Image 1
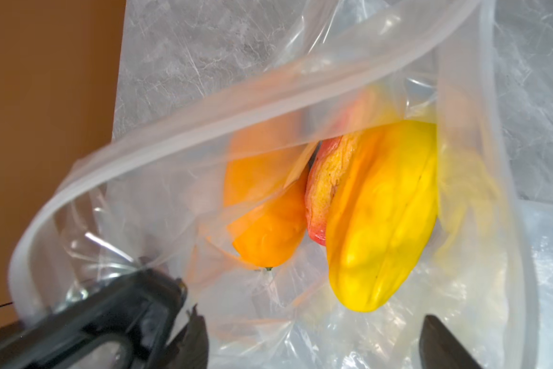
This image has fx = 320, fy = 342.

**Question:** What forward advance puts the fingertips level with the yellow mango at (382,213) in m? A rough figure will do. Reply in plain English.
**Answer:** Projected onto the approach axis, the distance from the fingertips to the yellow mango at (382,213) comes to 0.08 m.

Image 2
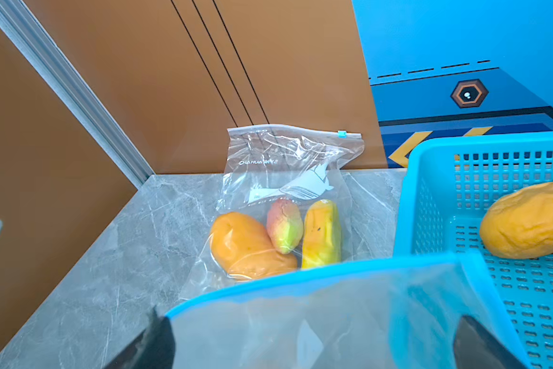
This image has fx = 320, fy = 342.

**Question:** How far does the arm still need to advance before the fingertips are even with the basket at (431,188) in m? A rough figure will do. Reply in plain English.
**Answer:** The basket at (431,188) lies ahead of the gripper tips, along the gripper axis, by 0.28 m.

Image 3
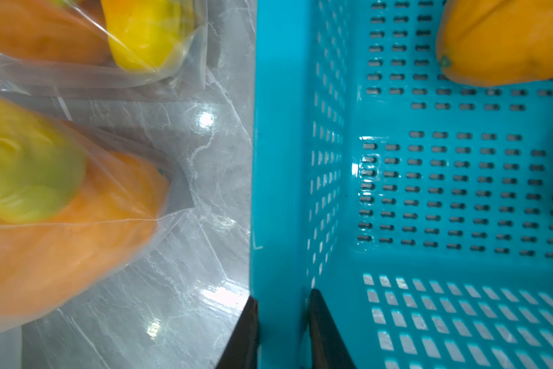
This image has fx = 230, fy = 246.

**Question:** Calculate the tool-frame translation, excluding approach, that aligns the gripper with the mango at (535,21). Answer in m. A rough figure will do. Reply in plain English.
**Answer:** The alignment correction needed for the mango at (535,21) in the end effector's frame is 0.11 m right and 0.10 m up.

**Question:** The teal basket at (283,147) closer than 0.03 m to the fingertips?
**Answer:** No

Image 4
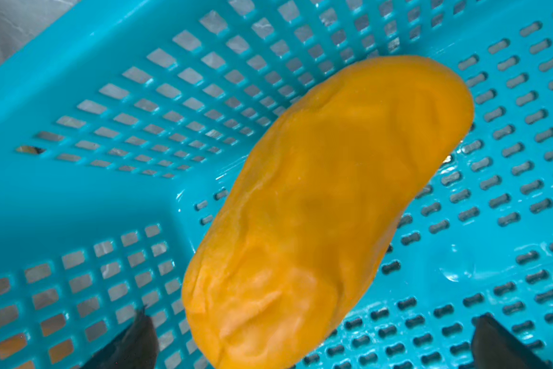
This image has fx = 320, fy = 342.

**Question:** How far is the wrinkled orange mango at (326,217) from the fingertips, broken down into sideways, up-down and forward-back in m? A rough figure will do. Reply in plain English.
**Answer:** I can touch the wrinkled orange mango at (326,217) with my fingertips by moving 0.00 m right, 0.01 m up and 0.03 m forward.

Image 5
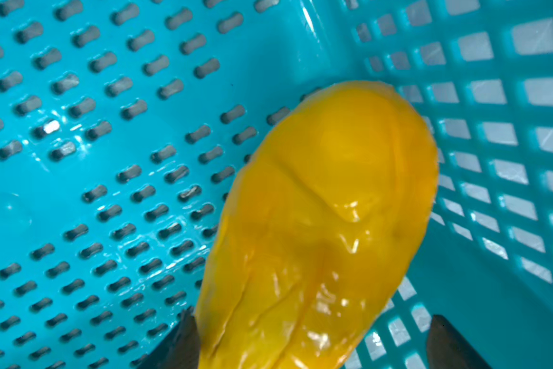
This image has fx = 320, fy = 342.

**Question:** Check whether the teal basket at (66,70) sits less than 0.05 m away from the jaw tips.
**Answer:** No

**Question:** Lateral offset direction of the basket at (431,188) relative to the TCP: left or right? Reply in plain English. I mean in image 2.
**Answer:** To grasp the basket at (431,188), the jaws have to slide right.

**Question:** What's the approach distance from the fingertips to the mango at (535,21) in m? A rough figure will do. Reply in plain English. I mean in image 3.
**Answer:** The approach depth from the fingertips to the mango at (535,21) is about 0.05 m.

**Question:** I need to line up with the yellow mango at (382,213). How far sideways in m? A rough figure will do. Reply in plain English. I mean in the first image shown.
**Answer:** With respect to the gripper tips, the lateral displacement of the yellow mango at (382,213) is 0.04 m right.

